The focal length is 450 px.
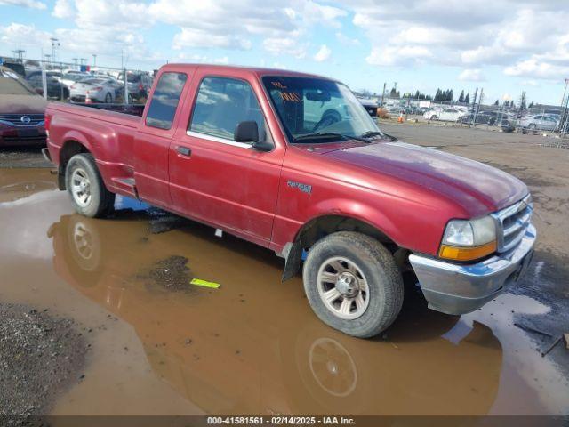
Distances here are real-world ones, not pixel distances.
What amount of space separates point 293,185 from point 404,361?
1.60 meters

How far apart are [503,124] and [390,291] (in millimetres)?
36180

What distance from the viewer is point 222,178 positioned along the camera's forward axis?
4156mm

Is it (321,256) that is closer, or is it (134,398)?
(134,398)

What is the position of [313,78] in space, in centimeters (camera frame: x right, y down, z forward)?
(30, -138, 464)

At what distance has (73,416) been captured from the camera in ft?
8.60

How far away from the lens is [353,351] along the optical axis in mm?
3453

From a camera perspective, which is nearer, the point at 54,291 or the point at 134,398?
the point at 134,398

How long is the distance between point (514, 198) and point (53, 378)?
3.56 metres

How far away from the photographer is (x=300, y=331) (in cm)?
368

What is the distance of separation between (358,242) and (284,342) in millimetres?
964

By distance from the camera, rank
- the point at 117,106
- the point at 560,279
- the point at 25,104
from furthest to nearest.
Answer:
the point at 25,104
the point at 117,106
the point at 560,279

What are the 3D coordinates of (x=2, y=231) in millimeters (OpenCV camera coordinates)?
(-3294, 213, 5285)

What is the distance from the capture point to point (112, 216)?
6.07 meters

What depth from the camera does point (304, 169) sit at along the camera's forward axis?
143 inches

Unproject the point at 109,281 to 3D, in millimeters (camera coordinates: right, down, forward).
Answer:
(-1657, 645, 4297)

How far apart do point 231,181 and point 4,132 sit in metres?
7.35

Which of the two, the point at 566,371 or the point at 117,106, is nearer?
the point at 566,371

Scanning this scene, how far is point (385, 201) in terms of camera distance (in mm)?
3242

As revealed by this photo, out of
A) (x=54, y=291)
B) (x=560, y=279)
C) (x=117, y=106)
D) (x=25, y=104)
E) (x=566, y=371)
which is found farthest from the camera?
(x=25, y=104)

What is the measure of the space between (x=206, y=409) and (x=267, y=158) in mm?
2016

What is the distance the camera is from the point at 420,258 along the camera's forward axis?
3195mm

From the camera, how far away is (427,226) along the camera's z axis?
3104mm
